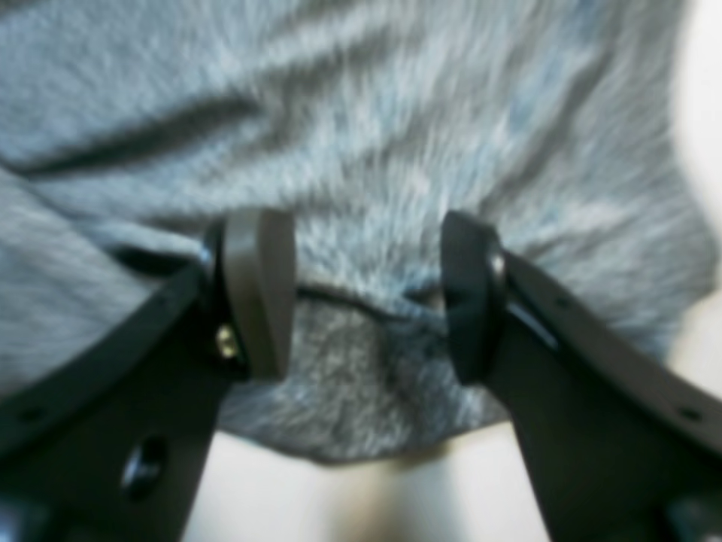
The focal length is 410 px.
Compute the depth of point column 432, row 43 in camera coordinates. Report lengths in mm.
approximately 143 mm
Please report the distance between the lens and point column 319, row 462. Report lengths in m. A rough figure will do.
approximately 0.13 m
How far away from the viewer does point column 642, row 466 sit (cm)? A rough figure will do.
approximately 5 cm
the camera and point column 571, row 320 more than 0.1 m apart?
no
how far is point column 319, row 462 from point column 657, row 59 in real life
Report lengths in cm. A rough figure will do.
approximately 18 cm
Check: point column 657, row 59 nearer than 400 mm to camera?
yes
